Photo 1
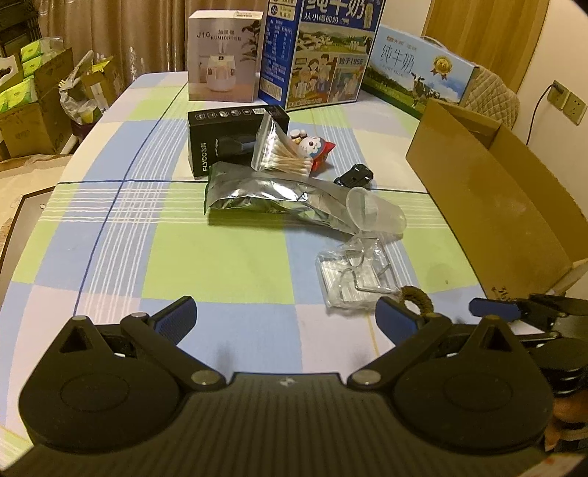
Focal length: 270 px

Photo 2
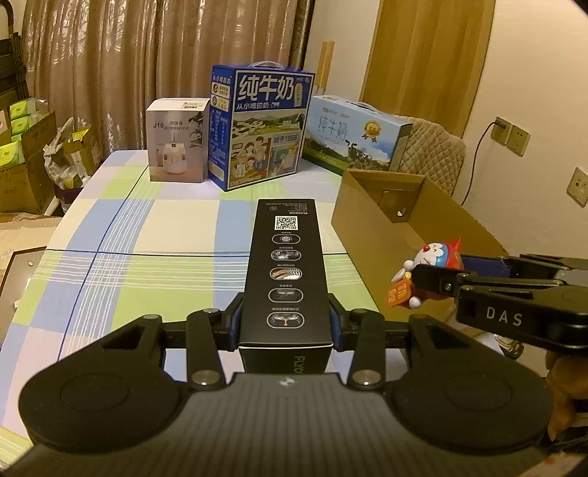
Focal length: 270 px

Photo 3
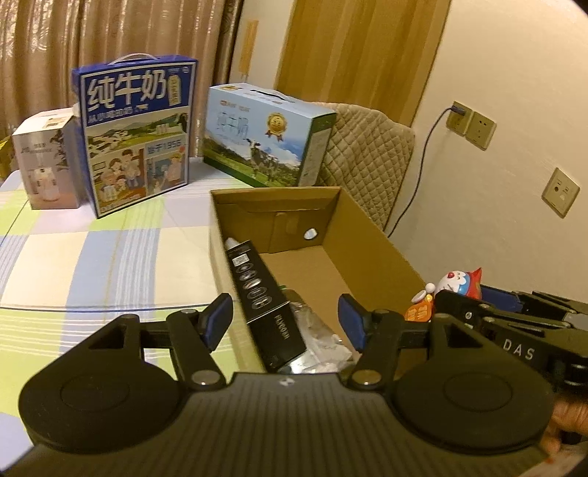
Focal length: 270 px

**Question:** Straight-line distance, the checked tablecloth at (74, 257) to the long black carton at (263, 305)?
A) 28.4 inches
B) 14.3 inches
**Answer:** B) 14.3 inches

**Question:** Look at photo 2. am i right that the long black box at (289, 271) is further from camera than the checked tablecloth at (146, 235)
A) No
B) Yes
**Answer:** A) No

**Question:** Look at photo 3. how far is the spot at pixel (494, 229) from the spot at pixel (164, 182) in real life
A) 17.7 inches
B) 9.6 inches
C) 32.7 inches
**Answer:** C) 32.7 inches

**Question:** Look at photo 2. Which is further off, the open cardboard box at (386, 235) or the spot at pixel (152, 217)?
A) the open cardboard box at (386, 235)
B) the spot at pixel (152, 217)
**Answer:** B) the spot at pixel (152, 217)

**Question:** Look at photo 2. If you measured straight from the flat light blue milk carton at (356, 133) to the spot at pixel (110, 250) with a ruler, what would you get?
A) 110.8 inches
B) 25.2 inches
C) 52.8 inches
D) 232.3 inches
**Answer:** B) 25.2 inches

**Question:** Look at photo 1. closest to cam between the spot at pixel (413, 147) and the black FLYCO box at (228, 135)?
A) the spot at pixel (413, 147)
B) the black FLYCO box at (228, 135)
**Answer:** B) the black FLYCO box at (228, 135)

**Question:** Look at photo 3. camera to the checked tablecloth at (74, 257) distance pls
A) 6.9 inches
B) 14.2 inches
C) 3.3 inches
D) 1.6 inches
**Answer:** B) 14.2 inches

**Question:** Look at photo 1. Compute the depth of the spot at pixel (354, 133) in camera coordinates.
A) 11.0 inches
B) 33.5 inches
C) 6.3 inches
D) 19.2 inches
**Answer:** D) 19.2 inches

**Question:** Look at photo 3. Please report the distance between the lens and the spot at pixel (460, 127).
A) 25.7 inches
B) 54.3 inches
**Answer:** A) 25.7 inches

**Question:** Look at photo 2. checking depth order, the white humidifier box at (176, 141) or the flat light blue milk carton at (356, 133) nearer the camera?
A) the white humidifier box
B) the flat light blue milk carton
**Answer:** A) the white humidifier box

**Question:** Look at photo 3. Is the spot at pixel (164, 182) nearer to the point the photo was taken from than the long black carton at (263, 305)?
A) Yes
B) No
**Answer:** B) No

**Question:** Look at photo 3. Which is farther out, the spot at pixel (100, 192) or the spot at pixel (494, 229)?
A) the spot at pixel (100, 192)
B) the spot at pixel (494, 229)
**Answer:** B) the spot at pixel (494, 229)

